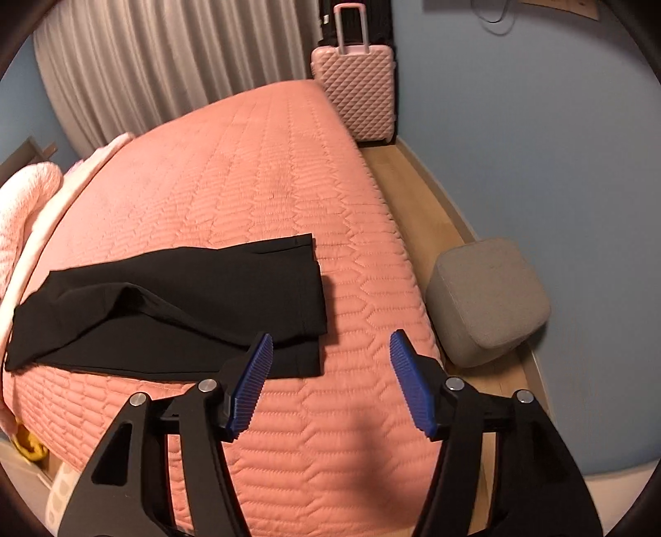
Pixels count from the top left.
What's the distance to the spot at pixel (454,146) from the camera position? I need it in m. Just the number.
0.806
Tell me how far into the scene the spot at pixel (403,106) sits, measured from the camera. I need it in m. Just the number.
1.092
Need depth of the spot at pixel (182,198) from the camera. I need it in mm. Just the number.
423
